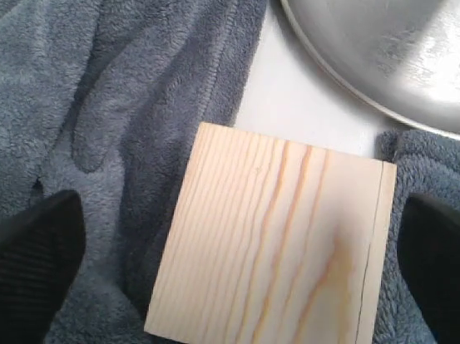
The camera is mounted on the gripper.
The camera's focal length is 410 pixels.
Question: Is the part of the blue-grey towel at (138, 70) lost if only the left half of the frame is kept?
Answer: no

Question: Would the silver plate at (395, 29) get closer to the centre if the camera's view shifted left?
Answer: no

